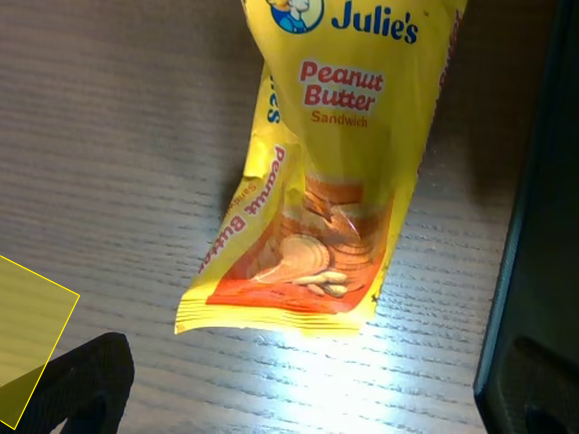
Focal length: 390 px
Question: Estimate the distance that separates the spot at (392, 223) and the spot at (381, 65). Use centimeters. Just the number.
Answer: 4.3

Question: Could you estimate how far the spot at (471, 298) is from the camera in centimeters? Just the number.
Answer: 13.3

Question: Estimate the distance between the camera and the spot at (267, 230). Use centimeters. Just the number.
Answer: 11.2

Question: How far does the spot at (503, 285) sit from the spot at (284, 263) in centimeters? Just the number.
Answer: 7.9

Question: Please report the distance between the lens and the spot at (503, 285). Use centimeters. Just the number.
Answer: 12.9

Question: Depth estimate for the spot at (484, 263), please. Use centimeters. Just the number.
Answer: 12.9

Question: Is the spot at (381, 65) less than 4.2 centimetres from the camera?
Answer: No

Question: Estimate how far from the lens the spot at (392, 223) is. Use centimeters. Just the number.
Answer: 11.1

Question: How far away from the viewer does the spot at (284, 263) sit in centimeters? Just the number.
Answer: 10.4

